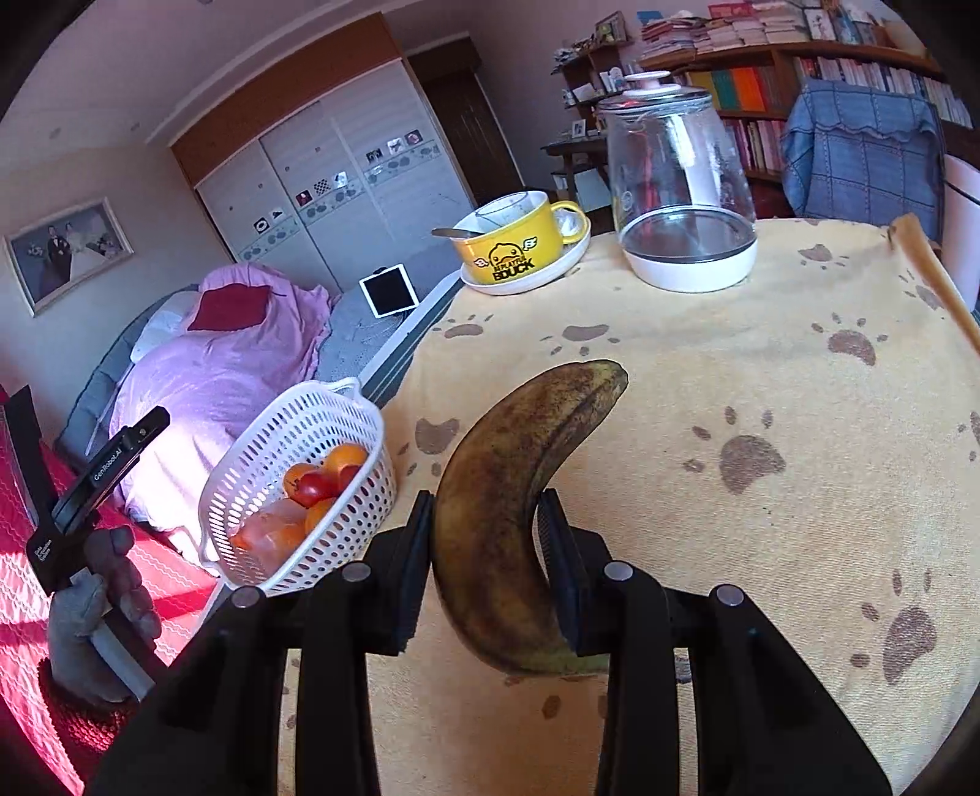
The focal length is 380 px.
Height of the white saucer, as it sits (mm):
29
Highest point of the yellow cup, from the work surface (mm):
80
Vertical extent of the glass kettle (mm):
177
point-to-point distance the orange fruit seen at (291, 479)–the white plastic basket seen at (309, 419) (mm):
66
